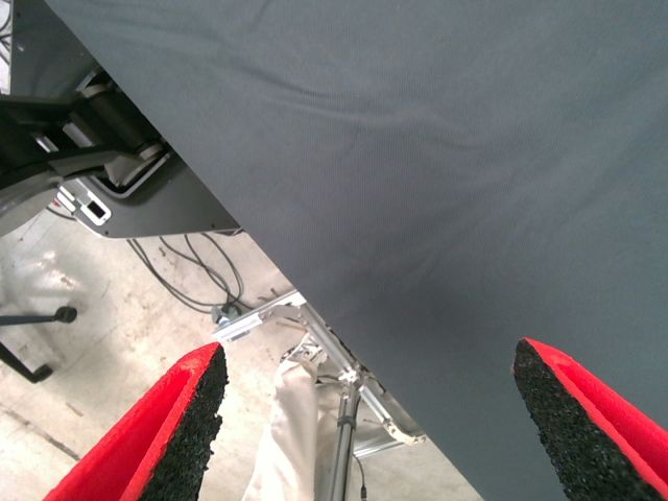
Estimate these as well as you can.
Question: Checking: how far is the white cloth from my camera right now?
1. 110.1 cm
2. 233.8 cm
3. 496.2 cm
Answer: 1. 110.1 cm

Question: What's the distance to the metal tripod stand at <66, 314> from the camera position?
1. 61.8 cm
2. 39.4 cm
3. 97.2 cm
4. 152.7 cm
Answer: 4. 152.7 cm

